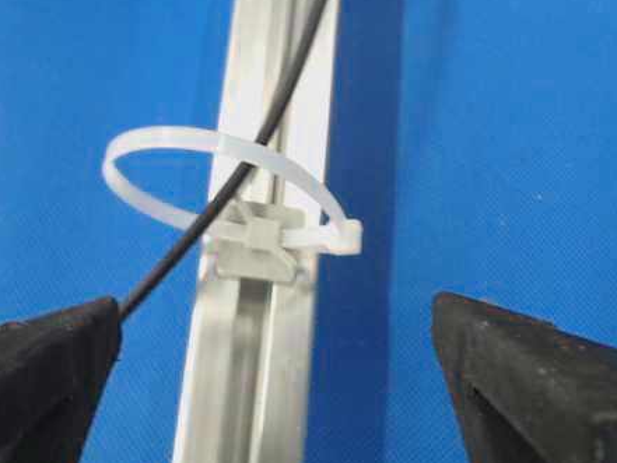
Q: Which of these is closer to the viewer: the surface at (34, 441) or the surface at (351, 210)?
A: surface at (34, 441)
Q: Report the depth value at the surface at (535, 358). Measure in metres. Just the number.
A: 0.107
Q: The surface at (202, 188) closer than 0.43 m to the lens?
A: Yes.
Q: What distance is the surface at (39, 10) from the camera at (metres)? Just the number.
A: 0.288
Q: Quick one: depth of the surface at (305, 56) (metres)? Just the number.
A: 0.255
